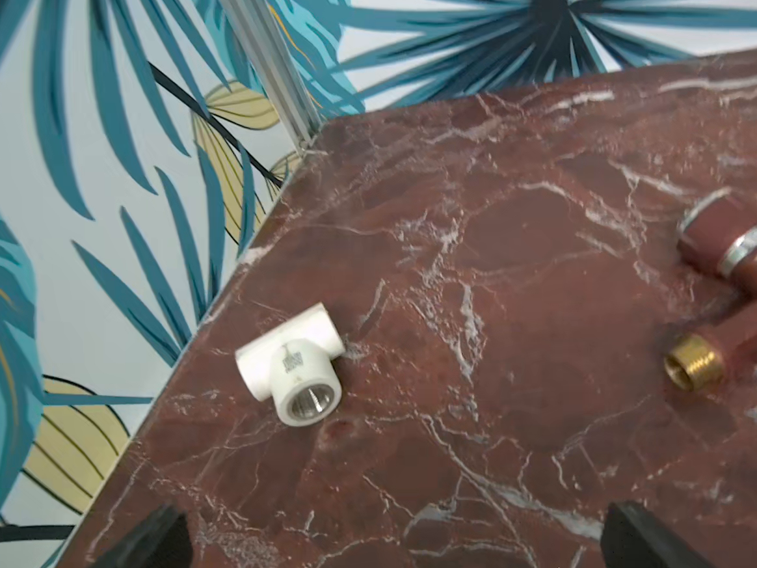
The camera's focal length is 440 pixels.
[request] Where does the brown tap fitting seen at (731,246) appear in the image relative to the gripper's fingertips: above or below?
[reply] above
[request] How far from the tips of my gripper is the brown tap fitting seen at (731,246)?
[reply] approximately 22.3 cm
